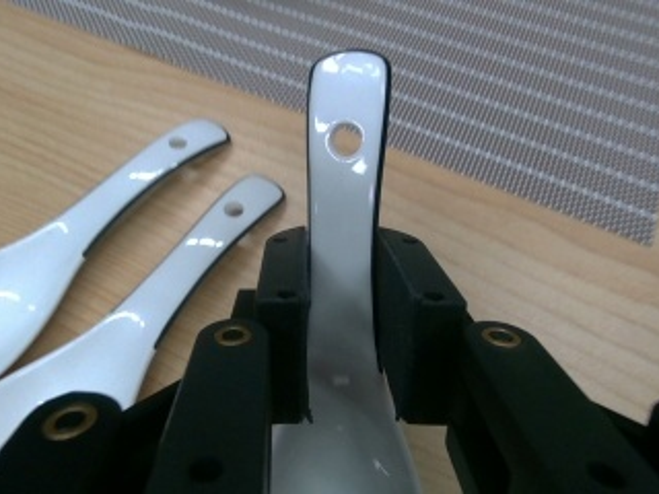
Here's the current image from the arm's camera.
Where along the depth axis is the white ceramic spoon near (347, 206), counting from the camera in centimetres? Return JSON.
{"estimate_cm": 9.3}
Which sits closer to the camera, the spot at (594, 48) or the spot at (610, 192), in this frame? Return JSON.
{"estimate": "spot at (610, 192)"}
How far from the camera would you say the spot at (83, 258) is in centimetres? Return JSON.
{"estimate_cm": 13.6}
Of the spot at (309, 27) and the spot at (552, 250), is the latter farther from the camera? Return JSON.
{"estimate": false}
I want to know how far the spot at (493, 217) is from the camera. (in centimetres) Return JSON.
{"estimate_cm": 16.2}
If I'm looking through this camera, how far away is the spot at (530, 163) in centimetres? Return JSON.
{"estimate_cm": 17.3}
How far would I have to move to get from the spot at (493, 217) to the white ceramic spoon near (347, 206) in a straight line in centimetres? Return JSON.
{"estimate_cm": 8.8}
